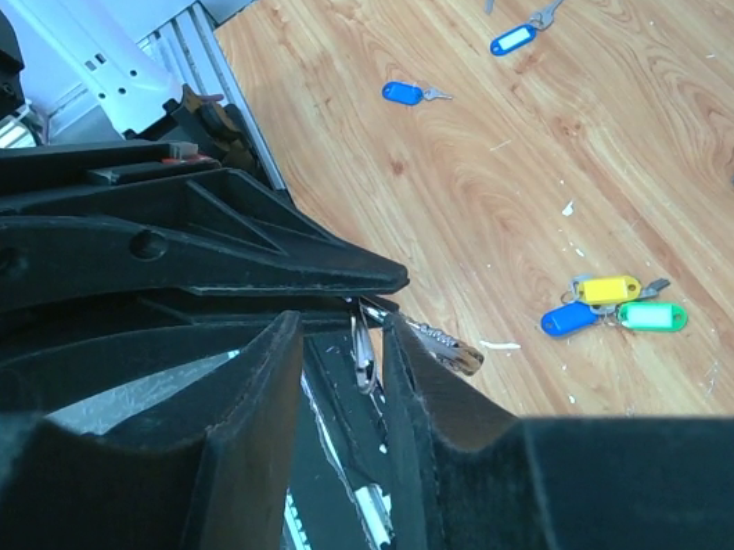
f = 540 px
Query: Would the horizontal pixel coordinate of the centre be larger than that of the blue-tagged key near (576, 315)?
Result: No
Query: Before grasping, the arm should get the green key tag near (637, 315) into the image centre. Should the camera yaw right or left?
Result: Right
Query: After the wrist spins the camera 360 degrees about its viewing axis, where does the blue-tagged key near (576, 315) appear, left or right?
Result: Right
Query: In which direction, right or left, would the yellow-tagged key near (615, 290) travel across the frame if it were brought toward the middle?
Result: Left
